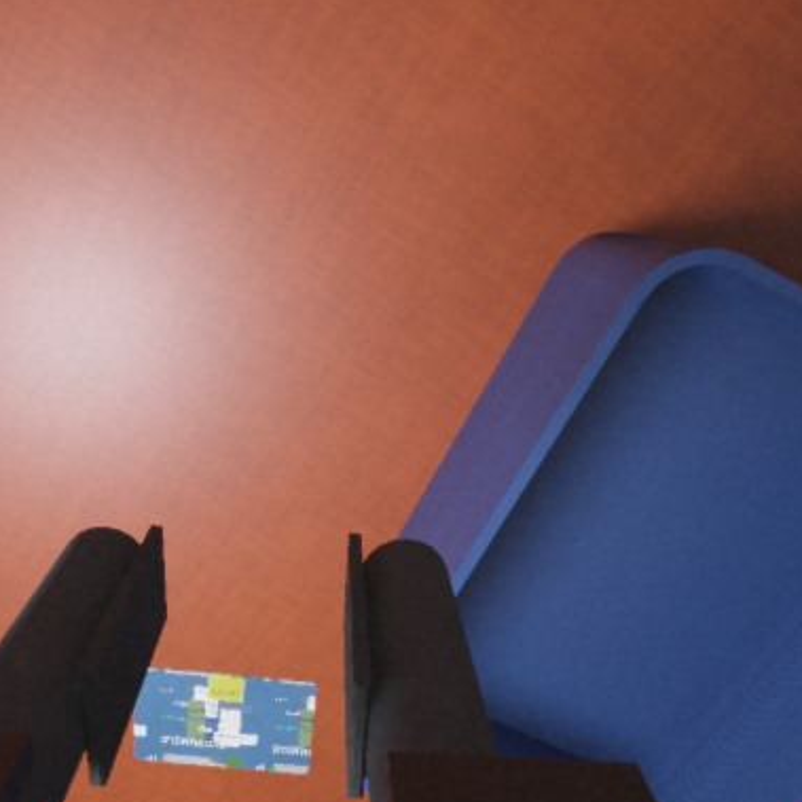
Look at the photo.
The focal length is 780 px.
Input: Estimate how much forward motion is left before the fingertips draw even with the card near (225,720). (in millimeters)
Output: About 189 mm.
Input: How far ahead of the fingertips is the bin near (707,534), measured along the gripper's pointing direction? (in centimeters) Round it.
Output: About 19 cm.
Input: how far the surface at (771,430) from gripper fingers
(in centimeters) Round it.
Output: About 27 cm.
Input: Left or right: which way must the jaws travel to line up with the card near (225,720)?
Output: Left.
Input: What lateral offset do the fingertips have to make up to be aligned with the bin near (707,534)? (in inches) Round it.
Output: 7 in to the right.
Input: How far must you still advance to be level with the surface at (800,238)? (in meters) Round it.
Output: About 0.19 m.
